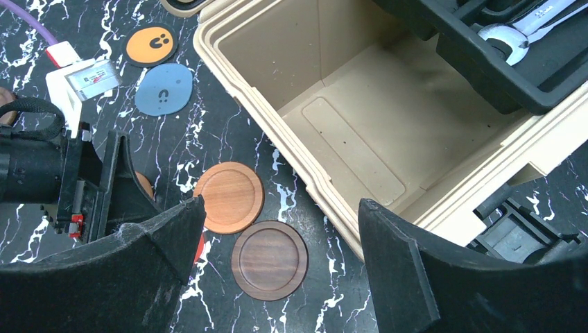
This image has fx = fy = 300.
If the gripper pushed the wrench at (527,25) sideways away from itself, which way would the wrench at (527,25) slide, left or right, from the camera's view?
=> right
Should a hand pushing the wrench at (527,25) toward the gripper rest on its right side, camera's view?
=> yes
